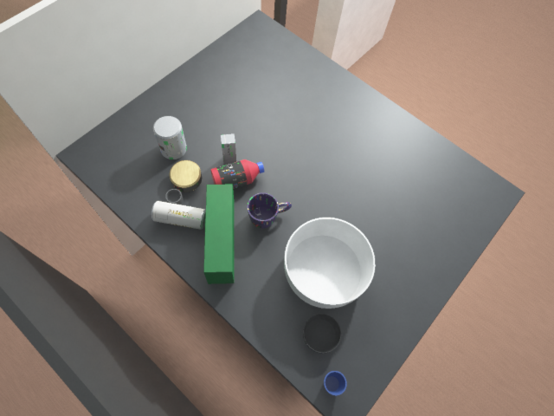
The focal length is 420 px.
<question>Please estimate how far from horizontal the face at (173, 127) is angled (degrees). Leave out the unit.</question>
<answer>1</answer>
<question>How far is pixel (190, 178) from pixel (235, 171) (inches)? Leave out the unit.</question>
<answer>5.0</answer>
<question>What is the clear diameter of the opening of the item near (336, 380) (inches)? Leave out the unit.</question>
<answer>1.8</answer>
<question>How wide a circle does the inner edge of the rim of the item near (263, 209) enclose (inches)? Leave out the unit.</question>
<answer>2.9</answer>
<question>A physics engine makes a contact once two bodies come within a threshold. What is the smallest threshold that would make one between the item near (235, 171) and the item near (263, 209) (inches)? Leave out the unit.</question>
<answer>2.2</answer>
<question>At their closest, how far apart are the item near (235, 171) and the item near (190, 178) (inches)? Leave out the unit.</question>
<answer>1.1</answer>
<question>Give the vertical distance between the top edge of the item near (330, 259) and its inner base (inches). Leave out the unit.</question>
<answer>3.4</answer>
